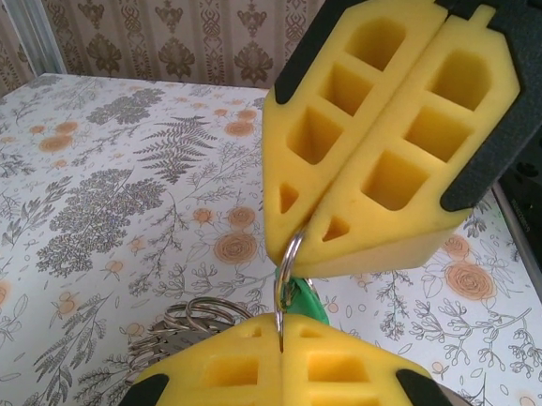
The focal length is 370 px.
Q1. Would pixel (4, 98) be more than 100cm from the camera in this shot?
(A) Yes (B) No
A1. B

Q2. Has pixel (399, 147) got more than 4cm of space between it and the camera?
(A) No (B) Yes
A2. B

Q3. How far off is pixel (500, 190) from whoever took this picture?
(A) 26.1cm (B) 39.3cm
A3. B

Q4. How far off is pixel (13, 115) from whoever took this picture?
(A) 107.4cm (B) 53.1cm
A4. B

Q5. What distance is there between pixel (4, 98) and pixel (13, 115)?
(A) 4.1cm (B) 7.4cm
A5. B

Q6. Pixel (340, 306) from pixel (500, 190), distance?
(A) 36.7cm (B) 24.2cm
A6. B

